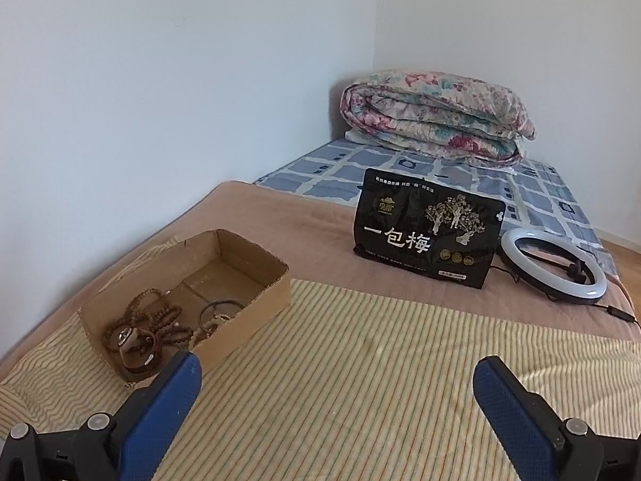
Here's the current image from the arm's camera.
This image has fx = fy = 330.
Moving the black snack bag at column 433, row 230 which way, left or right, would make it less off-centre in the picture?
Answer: left
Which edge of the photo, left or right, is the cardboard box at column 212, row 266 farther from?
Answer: right
